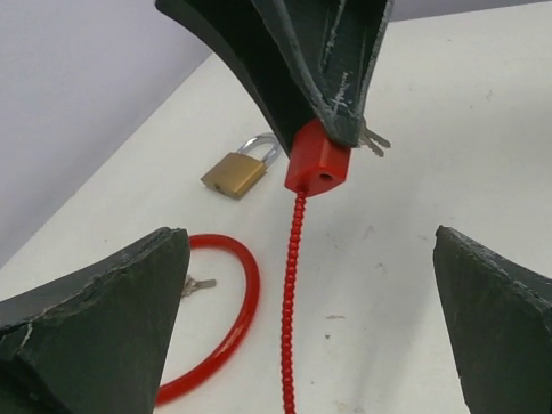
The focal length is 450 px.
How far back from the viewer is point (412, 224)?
37.9 cm

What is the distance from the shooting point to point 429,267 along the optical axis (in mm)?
344

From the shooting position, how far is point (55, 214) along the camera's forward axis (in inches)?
25.30

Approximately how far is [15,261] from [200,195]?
0.868 ft

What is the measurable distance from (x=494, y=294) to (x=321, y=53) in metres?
0.139

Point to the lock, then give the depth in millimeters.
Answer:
(318, 162), 197 millimeters

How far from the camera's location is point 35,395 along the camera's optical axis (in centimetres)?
7.4

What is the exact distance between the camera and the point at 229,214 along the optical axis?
48.8 cm

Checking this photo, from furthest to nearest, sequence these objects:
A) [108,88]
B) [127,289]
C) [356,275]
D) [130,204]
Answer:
[108,88] > [130,204] > [356,275] > [127,289]

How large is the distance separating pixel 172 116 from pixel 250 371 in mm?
483

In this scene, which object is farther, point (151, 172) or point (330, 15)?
point (151, 172)

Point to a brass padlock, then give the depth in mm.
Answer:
[234, 172], 512 mm

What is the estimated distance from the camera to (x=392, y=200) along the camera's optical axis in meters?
0.407

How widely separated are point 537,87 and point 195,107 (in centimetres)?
48.4

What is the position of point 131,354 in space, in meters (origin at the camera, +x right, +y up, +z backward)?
(-0.034, -0.035, -0.110)

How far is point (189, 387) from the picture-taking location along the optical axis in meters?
0.353

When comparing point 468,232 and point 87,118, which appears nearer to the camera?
point 468,232

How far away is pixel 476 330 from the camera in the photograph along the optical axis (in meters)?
0.109

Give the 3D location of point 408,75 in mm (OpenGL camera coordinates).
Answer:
(165, 163, -537)
